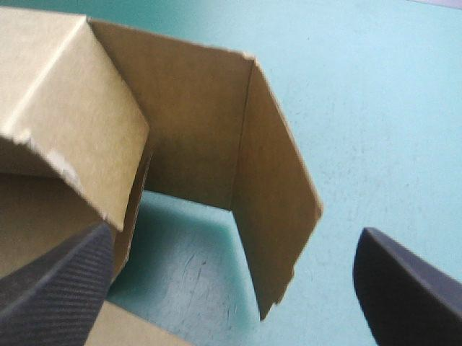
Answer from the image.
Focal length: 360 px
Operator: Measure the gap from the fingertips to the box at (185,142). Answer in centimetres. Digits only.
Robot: 16.5
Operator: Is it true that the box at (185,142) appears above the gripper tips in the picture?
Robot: yes
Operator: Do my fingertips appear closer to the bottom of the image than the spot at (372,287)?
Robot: no
